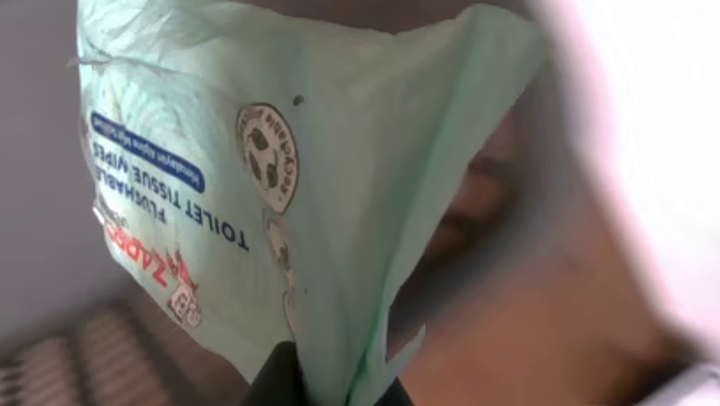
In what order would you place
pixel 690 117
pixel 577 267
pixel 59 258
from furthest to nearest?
pixel 577 267, pixel 690 117, pixel 59 258

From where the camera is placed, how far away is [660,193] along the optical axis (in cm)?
62.7

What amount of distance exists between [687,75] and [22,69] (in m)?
0.56

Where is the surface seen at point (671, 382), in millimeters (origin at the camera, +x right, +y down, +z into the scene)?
(336, 193, 657)

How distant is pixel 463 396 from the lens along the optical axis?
57.2 cm

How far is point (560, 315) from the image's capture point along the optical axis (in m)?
0.63

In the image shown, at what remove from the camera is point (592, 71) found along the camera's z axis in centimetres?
61.0

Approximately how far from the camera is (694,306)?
67.3 cm

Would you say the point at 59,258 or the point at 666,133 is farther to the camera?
the point at 666,133

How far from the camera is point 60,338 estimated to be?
376mm

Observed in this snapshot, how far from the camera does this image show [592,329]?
0.65 m

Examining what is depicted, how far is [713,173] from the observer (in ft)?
1.88

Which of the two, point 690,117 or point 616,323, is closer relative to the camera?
point 690,117

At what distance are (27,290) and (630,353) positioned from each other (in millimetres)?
620

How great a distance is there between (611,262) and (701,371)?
0.14 metres

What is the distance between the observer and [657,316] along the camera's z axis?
70.2cm

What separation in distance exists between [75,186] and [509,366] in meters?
0.44

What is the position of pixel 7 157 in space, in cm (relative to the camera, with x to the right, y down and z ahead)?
(-23.9, -3.0, 36.9)

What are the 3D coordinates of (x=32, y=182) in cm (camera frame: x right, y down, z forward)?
(-22.5, -1.4, 37.6)

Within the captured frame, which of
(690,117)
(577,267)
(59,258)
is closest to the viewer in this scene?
(59,258)

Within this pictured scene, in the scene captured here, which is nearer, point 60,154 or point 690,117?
point 60,154

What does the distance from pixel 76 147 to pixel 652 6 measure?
0.51 meters

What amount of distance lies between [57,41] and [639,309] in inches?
25.98
